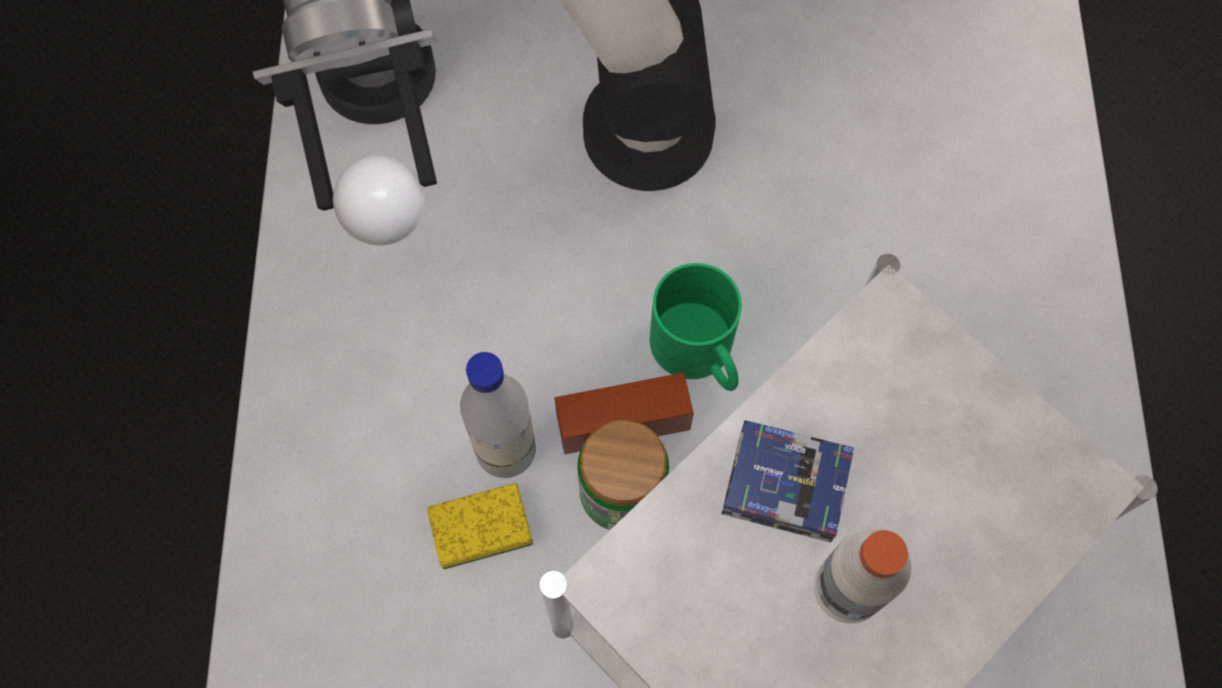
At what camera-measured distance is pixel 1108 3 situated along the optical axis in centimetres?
228.3

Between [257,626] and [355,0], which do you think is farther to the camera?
[257,626]

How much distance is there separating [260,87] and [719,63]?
1.11m

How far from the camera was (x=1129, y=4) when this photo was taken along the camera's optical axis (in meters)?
2.28

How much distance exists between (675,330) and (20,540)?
1211 mm

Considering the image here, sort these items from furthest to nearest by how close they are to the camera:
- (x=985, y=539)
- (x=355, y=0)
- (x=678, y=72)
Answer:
(x=678, y=72) > (x=985, y=539) > (x=355, y=0)

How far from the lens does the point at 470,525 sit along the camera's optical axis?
1.18 meters

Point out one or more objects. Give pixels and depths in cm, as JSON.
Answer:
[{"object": "mug", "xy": [696, 317], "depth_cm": 128.1}, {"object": "bottle", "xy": [497, 417], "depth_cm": 107.4}]

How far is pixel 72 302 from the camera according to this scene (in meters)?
2.06

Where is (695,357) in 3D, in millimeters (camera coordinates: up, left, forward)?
(-13, -81, 1201)

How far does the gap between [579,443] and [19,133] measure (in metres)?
1.47

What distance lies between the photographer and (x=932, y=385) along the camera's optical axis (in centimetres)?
102.0

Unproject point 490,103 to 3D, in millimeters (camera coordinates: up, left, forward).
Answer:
(265, 133, 1375)

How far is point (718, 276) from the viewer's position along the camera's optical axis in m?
1.21

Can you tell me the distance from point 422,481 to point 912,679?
514 mm

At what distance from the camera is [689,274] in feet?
4.00

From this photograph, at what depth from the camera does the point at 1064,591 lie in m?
1.19

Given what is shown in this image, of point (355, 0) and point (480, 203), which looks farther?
point (480, 203)
